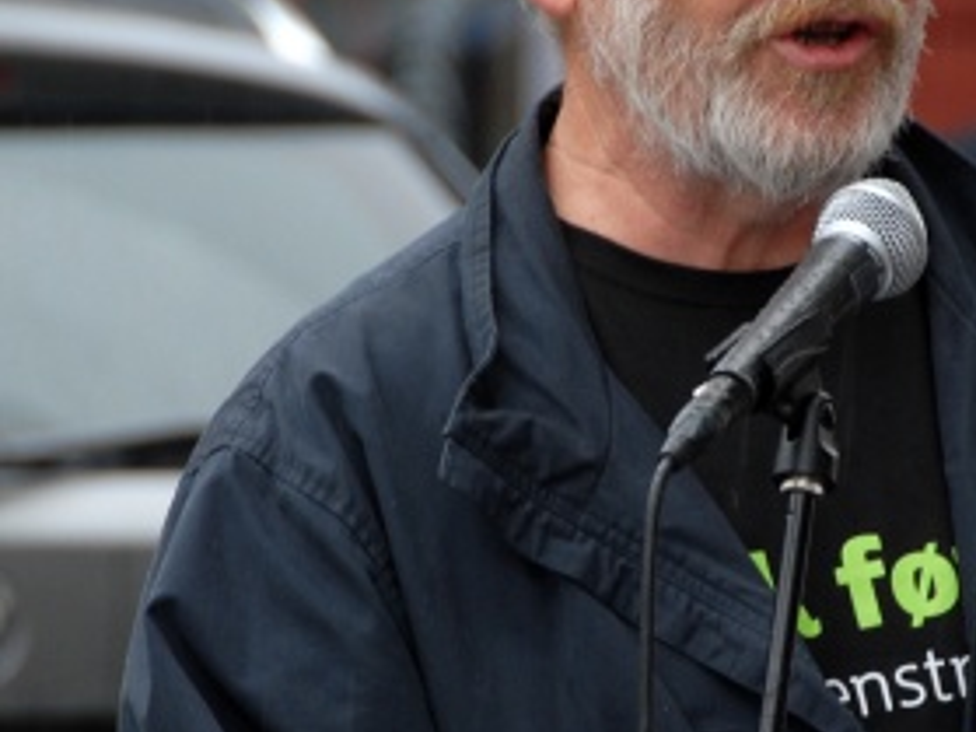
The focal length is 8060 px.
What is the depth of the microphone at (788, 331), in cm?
493.4
